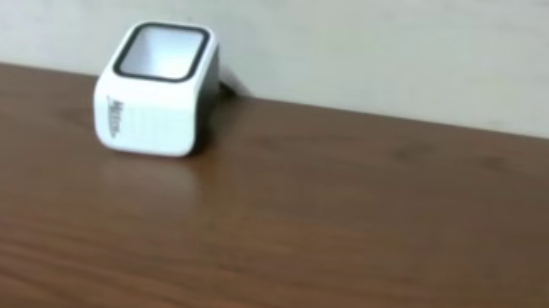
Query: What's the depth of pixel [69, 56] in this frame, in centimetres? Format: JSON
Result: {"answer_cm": 67}
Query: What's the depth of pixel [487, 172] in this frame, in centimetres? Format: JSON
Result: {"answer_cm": 50}
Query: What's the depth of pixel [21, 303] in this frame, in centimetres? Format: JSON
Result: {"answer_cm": 34}
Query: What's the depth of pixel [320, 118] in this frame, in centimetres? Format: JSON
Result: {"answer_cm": 59}
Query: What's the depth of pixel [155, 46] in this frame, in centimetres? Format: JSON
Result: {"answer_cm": 53}
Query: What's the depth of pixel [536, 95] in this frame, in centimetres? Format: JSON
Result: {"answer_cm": 56}
